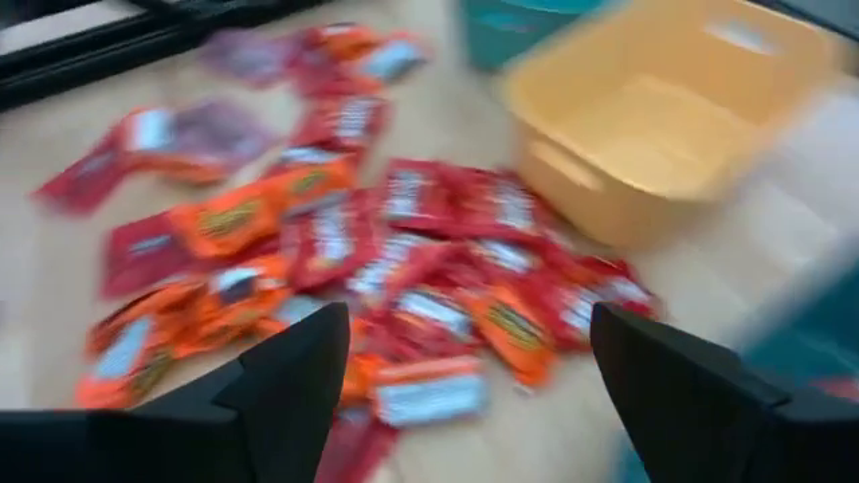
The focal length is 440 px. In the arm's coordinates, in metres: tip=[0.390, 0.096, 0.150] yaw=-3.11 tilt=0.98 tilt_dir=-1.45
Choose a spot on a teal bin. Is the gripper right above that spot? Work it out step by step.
Teal bin: pixel (505, 24)
Going straight down, the gripper lands at: (487, 443)
Offset right in the image ≈ 0.037 m
Offset up in the image ≈ 0.310 m
Image right, in the arm's axes = (cos(yaw), sin(yaw)) = (cos(-3.11), sin(-3.11)) = (-1.000, -0.032)
Image up, in the arm's axes = (-sin(yaw), cos(yaw)) = (0.032, -1.000)
Move = offset right · image right + offset up · image up = 0.037 · (-1.000, -0.032) + 0.310 · (0.032, -1.000) = (-0.027, -0.311) m
Target = tip + move = (0.390, 0.096) + (-0.027, -0.311) = (0.363, -0.215) m
Length of the move = √((-0.027)² + (-0.311)²) = 0.312 m
Lined up (within 0.02 m)? 0.312 ≥ 0.02, so no
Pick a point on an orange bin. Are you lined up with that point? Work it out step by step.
Orange bin: pixel (658, 93)
Going straight down, the gripper lands at: (487, 443)
Offset right in the image ≈ 0.169 m
Offset up in the image ≈ 0.283 m
Image right, in the arm's axes = (cos(yaw), sin(yaw)) = (cos(-3.11), sin(-3.11)) = (-1.000, -0.032)
Image up, in the arm's axes = (-sin(yaw), cos(yaw)) = (0.032, -1.000)
Move = offset right · image right + offset up · image up = 0.169 · (-1.000, -0.032) + 0.283 · (0.032, -1.000) = (-0.160, -0.288) m
Target = tip + move = (0.390, 0.096) + (-0.160, -0.288) = (0.230, -0.192) m
Length of the move = √((-0.160)² + (-0.288)²) = 0.329 m
Lined up (within 0.02 m)? 0.329 ≥ 0.02, so no
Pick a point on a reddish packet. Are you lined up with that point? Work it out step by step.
Reddish packet: pixel (75, 192)
Going straight down, the gripper lands at: (487, 443)
Offset right in the image ≈ -0.331 m
Offset up in the image ≈ 0.196 m
Image right, in the arm's axes = (cos(yaw), sin(yaw)) = (cos(-3.11), sin(-3.11)) = (-1.000, -0.032)
Image up, in the arm's axes = (-sin(yaw), cos(yaw)) = (0.032, -1.000)
Move = offset right · image right + offset up · image up = -0.331 · (-1.000, -0.032) + 0.196 · (0.032, -1.000) = (0.337, -0.185) m
Target = tip + move = (0.390, 0.096) + (0.337, -0.185) = (0.727, -0.089) m
Length of the move = √(0.337² + (-0.185)²) = 0.384 m
Lined up (within 0.02 m)? 0.384 ≥ 0.02, so no
